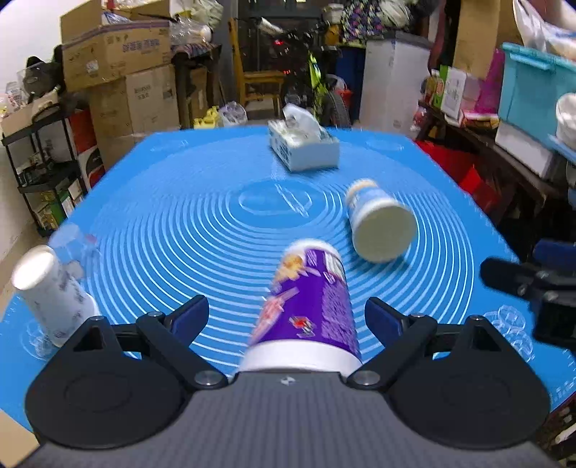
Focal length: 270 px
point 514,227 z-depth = 63.6 centimetres.
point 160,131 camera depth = 105.9 centimetres.
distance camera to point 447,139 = 109.3 centimetres.
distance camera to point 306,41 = 125.3 centimetres.
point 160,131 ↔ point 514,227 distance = 144.7 centimetres.
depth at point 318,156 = 42.1 centimetres.
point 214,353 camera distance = 19.1 centimetres.
